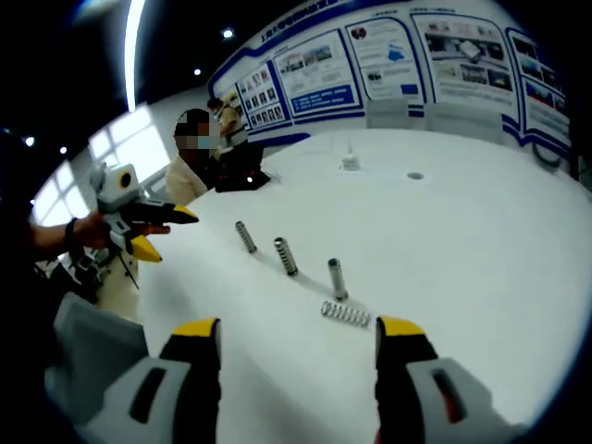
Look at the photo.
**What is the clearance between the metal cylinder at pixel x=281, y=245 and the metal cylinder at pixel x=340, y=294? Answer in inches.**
2.6in

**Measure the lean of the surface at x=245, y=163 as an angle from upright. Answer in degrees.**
32 deg

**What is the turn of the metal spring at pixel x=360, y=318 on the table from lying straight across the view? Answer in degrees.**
30 deg

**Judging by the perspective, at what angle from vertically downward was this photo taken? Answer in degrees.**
58 deg

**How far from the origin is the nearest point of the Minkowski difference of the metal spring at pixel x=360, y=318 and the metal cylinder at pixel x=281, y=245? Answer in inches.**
2.5in

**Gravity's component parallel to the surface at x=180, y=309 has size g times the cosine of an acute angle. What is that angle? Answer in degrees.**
90 deg

